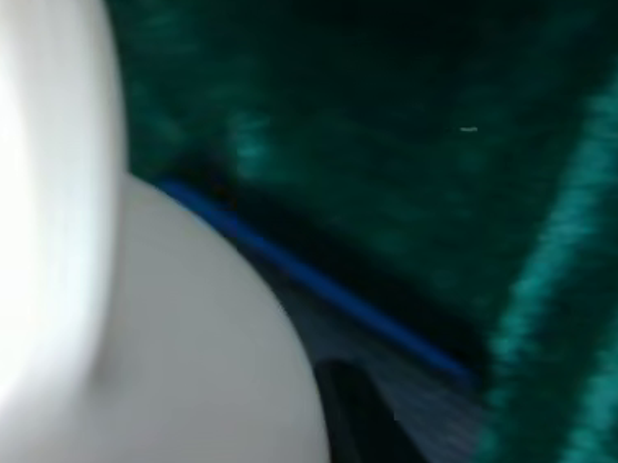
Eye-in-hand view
Query: what depth is pixel column 499, row 85 at
No need to be exact.
Result: That's 0.27 m.
Query: Range to pixel column 313, row 175? No need to be exact.
Result: It's roughly 0.27 m from the lens.
Query: distance from camera to pixel column 576, row 308? No need to be exact.
Result: Looks like 0.30 m.
Query: Guess how far pixel column 522, row 131 is from the lens. No need to be exact.
Result: The depth is 0.28 m.
